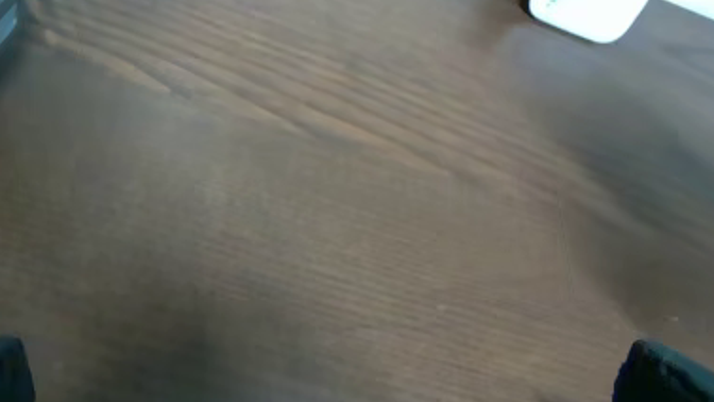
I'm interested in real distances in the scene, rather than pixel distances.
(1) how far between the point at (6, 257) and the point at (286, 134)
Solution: 14.3 cm
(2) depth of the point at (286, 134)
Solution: 31.4 cm
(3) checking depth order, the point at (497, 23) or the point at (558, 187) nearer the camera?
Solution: the point at (558, 187)
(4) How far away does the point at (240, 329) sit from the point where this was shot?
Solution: 24.2 cm
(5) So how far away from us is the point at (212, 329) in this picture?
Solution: 23.8 cm
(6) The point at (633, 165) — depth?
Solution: 42.6 cm
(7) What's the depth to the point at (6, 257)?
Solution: 22.0 cm
